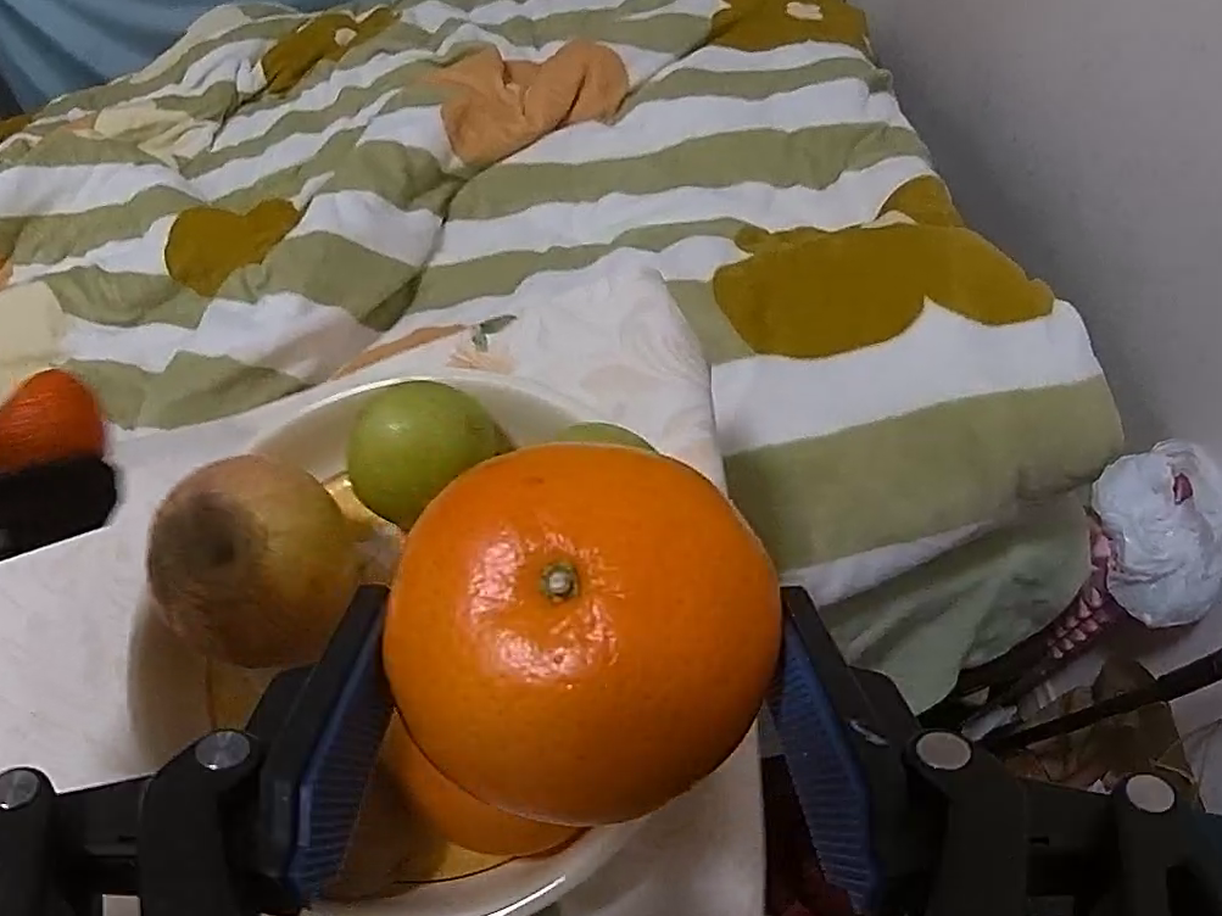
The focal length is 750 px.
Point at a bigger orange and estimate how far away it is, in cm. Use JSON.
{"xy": [585, 603], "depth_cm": 8.8}
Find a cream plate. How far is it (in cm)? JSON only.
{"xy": [442, 911], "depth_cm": 17.4}
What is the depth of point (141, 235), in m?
0.711
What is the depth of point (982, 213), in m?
0.828
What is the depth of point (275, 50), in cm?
96.0
